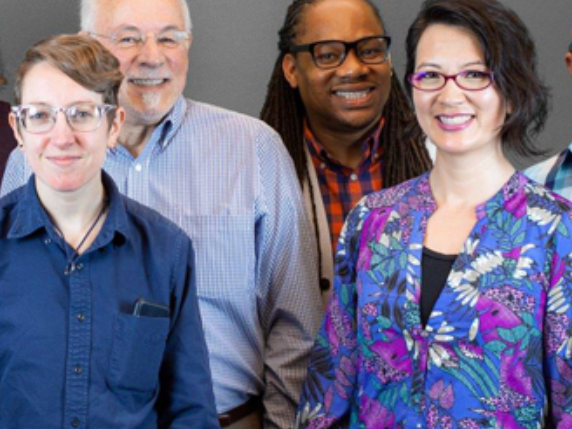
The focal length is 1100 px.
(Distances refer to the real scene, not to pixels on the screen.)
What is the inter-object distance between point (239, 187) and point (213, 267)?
22cm

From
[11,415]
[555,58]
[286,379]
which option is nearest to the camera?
[11,415]

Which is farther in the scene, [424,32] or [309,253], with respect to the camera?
[309,253]

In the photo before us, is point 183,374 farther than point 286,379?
No

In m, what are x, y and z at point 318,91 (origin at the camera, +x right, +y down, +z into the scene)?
(0.10, -0.37, 3.28)

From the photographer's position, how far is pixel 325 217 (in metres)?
3.25

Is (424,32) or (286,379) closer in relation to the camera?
(424,32)

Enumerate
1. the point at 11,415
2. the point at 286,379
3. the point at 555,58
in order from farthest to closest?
1. the point at 555,58
2. the point at 286,379
3. the point at 11,415

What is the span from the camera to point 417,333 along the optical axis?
7.50 feet

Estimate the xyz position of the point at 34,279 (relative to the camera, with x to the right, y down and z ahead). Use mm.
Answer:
(-501, 130, 2156)

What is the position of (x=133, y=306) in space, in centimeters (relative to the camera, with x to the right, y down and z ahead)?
(-31, 19, 221)

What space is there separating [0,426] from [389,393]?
31.6 inches

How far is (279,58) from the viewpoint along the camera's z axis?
3484mm

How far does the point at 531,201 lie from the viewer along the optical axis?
2283mm

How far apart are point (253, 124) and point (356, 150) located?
1.69ft

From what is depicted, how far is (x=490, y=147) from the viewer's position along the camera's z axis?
2.37 meters

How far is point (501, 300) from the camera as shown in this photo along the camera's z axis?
2.22m

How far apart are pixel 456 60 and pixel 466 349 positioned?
2.00 ft

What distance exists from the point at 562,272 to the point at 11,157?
1.44 m

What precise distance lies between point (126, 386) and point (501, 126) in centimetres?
95

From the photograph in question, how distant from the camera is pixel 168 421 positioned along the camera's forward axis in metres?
2.27

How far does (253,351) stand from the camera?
2.89 meters

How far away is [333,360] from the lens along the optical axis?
245cm
